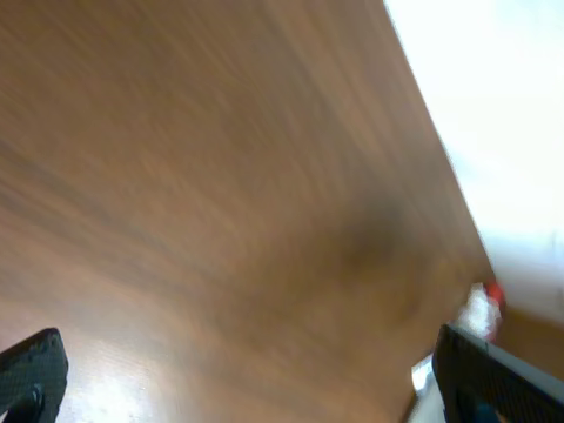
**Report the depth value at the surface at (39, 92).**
241 millimetres.

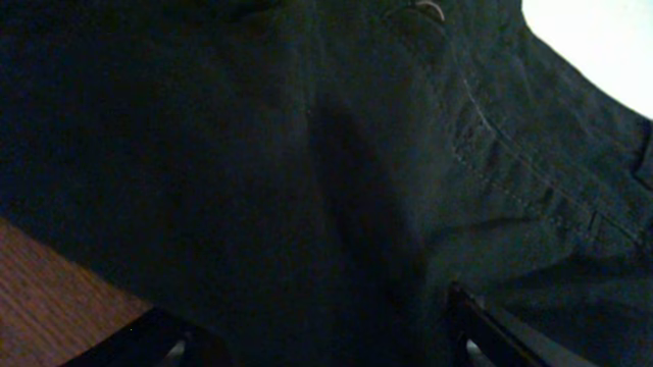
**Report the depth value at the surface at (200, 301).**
101 millimetres.

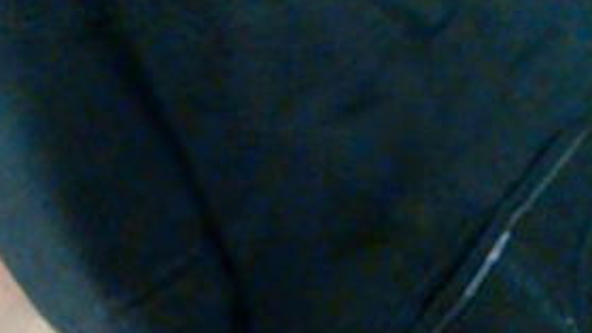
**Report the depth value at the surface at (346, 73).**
275 millimetres.

